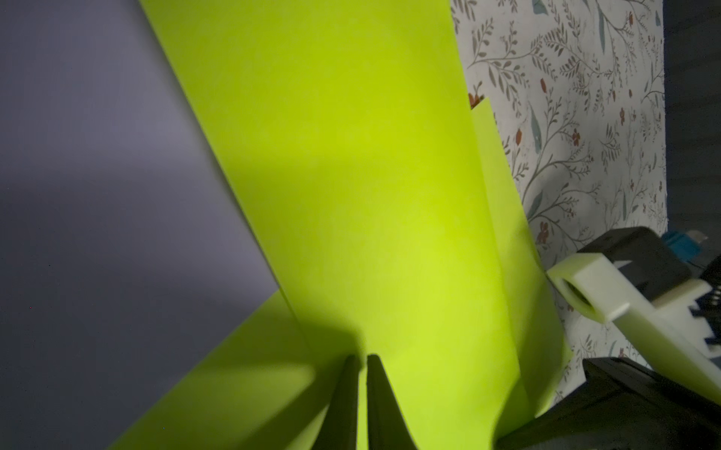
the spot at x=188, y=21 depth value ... 6.4 cm
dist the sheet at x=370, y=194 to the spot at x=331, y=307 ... 4.2 cm
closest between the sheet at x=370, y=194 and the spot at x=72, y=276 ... the spot at x=72, y=276
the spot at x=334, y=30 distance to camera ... 8.5 cm
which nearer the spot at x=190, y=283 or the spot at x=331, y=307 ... the spot at x=190, y=283
